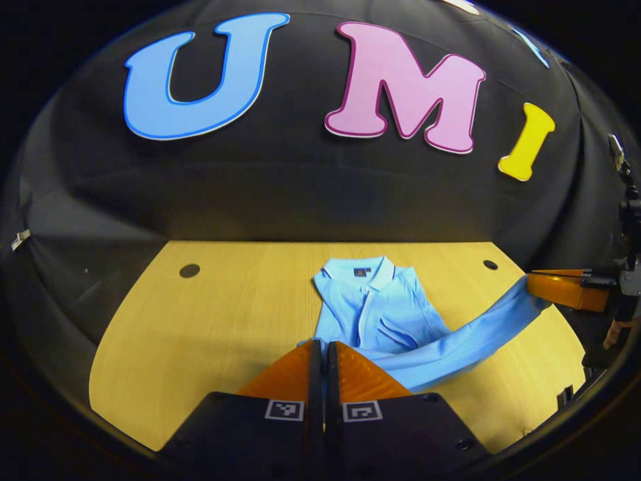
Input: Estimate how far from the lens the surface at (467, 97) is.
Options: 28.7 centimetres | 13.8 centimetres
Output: 28.7 centimetres
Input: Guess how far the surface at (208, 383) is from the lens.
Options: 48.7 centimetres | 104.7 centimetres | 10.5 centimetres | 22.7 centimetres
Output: 22.7 centimetres
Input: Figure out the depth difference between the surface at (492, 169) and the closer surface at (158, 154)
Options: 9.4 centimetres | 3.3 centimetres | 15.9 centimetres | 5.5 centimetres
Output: 9.4 centimetres
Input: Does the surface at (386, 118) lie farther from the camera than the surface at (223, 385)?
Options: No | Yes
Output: Yes
